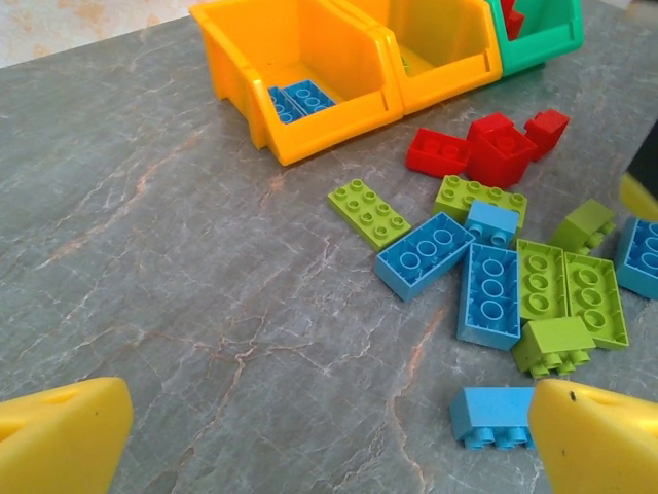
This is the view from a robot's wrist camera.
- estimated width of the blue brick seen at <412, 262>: 0.04 m.
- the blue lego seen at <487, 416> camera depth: 0.20 m.
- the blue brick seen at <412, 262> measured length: 0.07 m.
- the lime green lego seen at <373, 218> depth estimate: 0.30 m.
